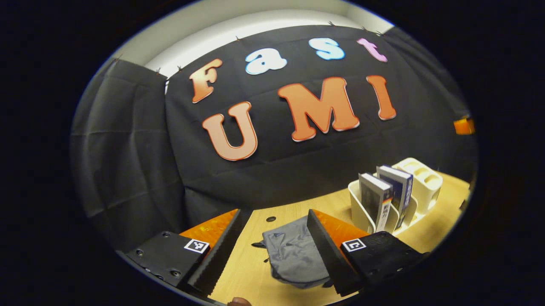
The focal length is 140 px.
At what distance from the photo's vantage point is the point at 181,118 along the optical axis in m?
0.75

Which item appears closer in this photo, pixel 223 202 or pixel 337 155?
pixel 337 155

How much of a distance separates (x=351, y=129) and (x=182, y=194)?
3.928 ft

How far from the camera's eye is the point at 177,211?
697 mm

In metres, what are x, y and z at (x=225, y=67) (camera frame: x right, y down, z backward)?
(-0.292, -0.633, -0.651)

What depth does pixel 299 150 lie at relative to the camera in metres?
0.70

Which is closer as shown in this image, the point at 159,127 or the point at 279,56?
the point at 279,56

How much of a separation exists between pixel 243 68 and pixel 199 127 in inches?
19.49

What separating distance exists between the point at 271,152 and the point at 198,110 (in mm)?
551

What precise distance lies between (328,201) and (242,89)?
86.6 cm

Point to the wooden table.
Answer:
(251, 263)

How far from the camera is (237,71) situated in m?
0.65

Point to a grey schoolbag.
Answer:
(289, 253)

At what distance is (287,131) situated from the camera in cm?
68.1

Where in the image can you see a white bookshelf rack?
(422, 178)

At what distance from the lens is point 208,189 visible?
32.44 inches

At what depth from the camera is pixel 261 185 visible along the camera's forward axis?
783 millimetres

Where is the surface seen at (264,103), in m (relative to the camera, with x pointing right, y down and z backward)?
(-0.040, -0.309, -0.656)

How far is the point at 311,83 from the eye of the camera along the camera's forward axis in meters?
0.59

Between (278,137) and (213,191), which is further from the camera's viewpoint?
(213,191)
